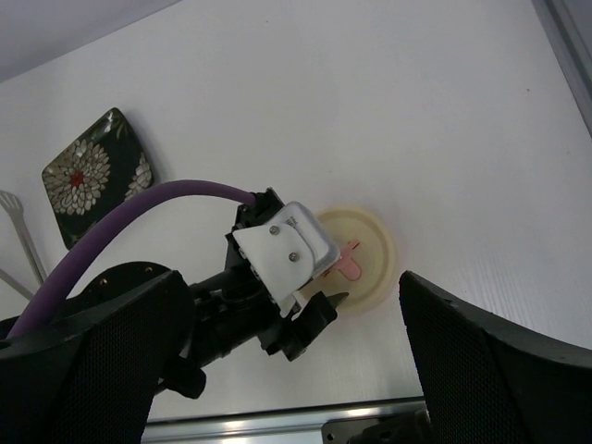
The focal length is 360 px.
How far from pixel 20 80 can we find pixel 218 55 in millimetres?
497

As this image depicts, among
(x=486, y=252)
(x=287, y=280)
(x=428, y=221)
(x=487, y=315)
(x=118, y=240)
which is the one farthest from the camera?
(x=118, y=240)

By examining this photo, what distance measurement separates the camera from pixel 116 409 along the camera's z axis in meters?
0.10

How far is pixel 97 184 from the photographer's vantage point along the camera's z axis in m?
0.61

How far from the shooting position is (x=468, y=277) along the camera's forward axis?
397 millimetres

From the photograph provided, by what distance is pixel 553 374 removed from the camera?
0.178 ft

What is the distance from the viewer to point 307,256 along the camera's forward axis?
0.707 feet

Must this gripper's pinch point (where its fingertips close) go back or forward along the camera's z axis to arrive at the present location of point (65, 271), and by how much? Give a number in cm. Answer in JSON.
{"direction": "back", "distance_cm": 4.8}

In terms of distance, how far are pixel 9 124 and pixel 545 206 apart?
95.8cm

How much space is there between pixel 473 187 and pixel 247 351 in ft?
1.11

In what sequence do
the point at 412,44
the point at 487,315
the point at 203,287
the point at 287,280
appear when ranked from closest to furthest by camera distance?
1. the point at 487,315
2. the point at 287,280
3. the point at 203,287
4. the point at 412,44

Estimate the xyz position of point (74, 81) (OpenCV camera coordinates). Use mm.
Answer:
(-439, -284, 710)

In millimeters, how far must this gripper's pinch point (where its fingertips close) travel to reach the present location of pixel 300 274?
68

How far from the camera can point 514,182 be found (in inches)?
15.96

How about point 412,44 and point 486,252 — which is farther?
point 412,44

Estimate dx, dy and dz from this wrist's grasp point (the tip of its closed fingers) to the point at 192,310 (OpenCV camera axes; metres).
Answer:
(-0.050, 0.024, 0.040)

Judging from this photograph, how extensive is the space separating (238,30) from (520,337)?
64.4cm

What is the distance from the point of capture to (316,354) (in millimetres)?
431

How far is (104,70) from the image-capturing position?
68.9 centimetres

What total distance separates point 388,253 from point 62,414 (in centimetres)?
32.7

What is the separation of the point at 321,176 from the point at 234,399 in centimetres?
30.6

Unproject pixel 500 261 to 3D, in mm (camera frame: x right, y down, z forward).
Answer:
(223, 39, 391)

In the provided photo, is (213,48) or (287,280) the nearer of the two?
(287,280)

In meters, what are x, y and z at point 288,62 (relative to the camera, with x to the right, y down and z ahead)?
(-0.012, -0.248, 0.549)

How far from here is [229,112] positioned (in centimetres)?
56.2

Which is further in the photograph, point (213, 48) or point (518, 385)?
point (213, 48)

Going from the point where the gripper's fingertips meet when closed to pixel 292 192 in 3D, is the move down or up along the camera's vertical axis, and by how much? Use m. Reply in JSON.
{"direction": "up", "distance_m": 0.064}
